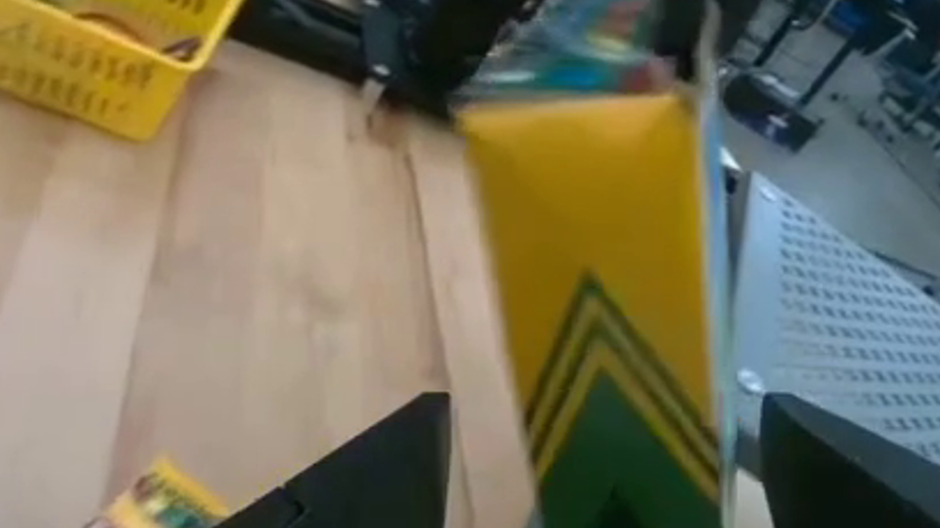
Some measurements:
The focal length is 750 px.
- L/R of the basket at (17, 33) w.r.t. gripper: left
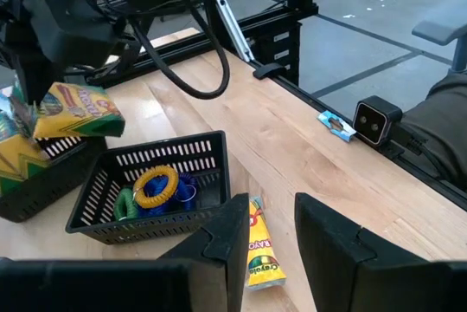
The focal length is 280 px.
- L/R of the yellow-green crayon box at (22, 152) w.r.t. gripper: left
